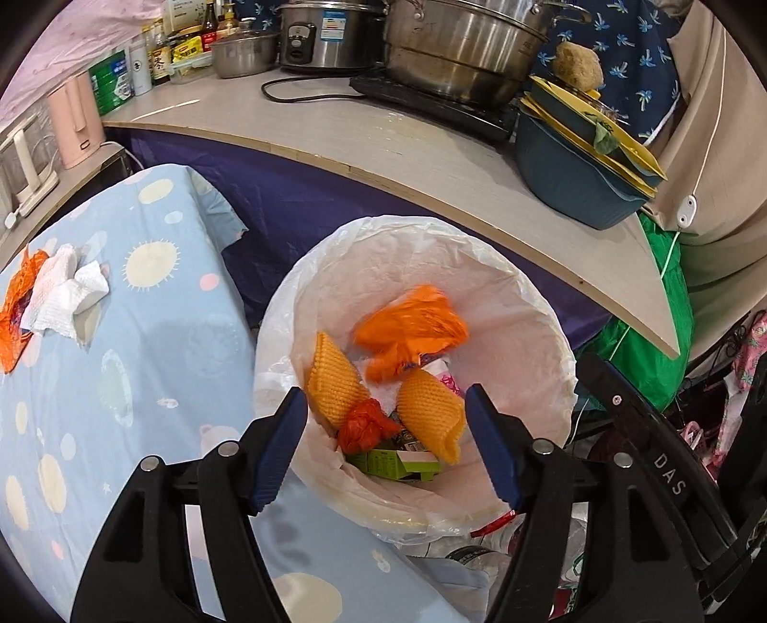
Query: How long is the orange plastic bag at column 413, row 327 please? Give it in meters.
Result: 0.102m.
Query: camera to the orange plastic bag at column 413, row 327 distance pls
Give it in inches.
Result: 12.0in from the camera.
